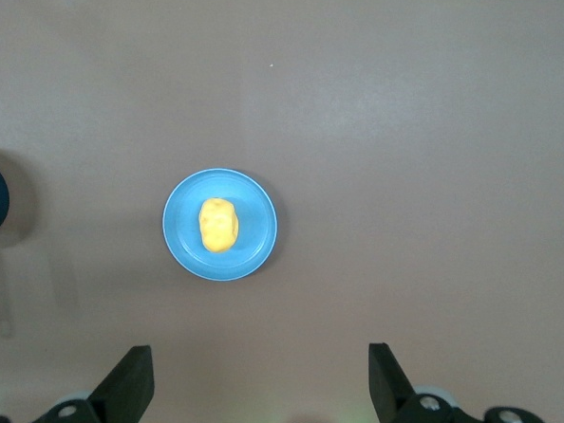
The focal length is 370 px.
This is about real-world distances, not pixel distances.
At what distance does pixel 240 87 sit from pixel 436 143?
34.4cm

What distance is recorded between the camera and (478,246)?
2.122 feet

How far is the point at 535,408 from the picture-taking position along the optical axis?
694 mm

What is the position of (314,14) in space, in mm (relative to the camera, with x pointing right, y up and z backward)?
(53, 320, -596)

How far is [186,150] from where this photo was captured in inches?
25.09

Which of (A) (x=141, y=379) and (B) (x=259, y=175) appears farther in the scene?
(B) (x=259, y=175)

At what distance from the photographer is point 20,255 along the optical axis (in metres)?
0.677

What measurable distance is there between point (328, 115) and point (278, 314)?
0.368 m

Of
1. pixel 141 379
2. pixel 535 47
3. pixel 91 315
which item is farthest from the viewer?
pixel 91 315

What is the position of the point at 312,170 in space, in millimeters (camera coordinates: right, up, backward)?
(53, 71, -635)

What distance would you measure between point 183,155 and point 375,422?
2.061ft

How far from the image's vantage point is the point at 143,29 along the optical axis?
60.8cm

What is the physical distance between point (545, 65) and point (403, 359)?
56.6cm

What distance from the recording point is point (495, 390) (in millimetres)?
691

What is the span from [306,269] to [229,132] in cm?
27.8

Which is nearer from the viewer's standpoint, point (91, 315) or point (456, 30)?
point (456, 30)

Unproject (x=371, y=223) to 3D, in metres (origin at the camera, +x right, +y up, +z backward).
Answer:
(0.158, -0.021, -0.647)

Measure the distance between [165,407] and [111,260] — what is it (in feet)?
1.026

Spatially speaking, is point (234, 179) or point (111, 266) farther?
point (111, 266)

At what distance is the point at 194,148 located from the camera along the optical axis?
63.6cm

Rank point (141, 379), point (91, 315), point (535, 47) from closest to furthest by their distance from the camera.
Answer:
point (141, 379) → point (535, 47) → point (91, 315)

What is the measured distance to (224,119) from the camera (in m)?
0.627

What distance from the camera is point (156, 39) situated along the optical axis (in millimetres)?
610
